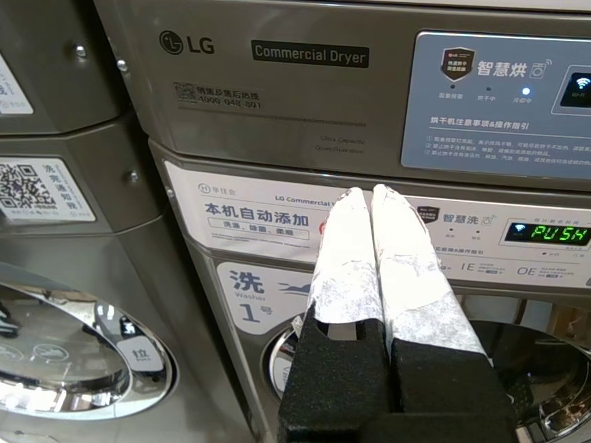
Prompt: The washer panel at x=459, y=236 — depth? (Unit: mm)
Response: 374

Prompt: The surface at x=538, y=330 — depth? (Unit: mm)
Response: 480

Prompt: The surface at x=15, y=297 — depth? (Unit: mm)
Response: 644

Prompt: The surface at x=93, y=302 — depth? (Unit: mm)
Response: 620

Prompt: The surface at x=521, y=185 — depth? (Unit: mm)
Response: 323

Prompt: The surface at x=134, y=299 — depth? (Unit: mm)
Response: 603

